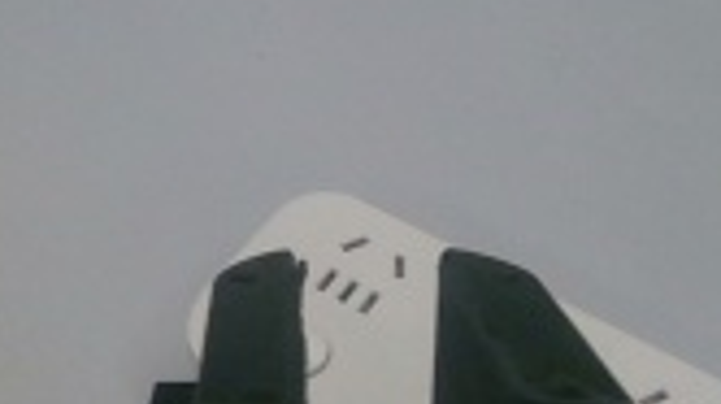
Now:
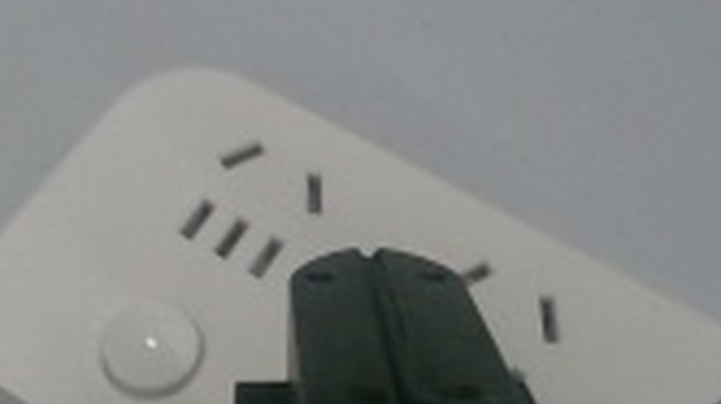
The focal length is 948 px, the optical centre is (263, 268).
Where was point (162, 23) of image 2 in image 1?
[299, 167]
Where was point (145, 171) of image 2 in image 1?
[295, 251]
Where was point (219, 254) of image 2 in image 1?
[340, 300]
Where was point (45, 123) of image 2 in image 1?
[222, 230]
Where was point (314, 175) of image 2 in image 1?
[400, 256]
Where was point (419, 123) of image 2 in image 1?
[474, 233]
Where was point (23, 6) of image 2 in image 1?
[207, 155]
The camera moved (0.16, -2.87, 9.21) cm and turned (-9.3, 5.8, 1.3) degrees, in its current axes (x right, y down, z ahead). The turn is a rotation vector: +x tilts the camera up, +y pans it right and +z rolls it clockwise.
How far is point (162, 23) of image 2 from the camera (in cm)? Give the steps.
Same point in image 1: (299, 167)
Lens distortion: small
Corrected for the turn = (299, 167) rotated by (9.3, -5.8, -1.3) degrees = (198, 7)
Shift in x = 198 - 162 = 36 px
Pixels from centre = 198 - 263 = -65 px
Depth = (focal length * move right - pixels from centre * move ahead) / shift = (948 * 0.16 - (-65) * 9.21) / 36 = (151.68 - (-598.65)) / 36 = 750.33 / 36 = 20.8 cm
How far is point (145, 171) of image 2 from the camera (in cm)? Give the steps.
Same point in image 1: (295, 251)
Lens distortion: small
Corrected for the turn = (295, 251) rotated by (9.3, -5.8, -1.3) degrees = (196, 95)
Shift in y = 95 - 171 = -76 px
Pixels from centre = 95 - 268 = -173 px
Depth = (focal length * move down - pixels from centre * move ahead) / shift = (948 * (-2.87) - (-173) * 9.21) / (-76) = (-2720.76 - (-1593.33)) / (-76) = -1127.43 / (-76) = 14.8 cm
